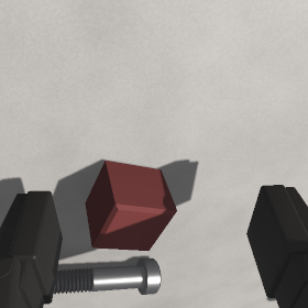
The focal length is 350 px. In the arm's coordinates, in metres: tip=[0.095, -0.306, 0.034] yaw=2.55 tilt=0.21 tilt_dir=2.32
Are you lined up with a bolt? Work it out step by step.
Bolt: pixel (111, 278)
Where the gripper would land: (142, 173)
Gap right in the picture ≈ -0.015 m
Gap up in the picture ≈ -0.049 m
Picture right, in the arm's axes = (cos(yaw), sin(yaw)) = (cos(2.55), sin(2.55)) = (-0.830, 0.558)
Picture up, in the arm's axes = (-sin(yaw), cos(yaw)) = (-0.558, -0.830)
Move = gap right * picture right + gap up * picture up = -0.015 * (-0.830, 0.558) + (-0.049) * (-0.558, -0.830) = (0.040, 0.032) m
New position = tip + move = (0.095, -0.306) + (0.040, 0.032) = (0.135, -0.274) m
Length of the move = sqrt(0.040^2 + 0.032^2) = 0.051 m
Lined up (within 0.02 m)? 0.051 >= 0.02, so no
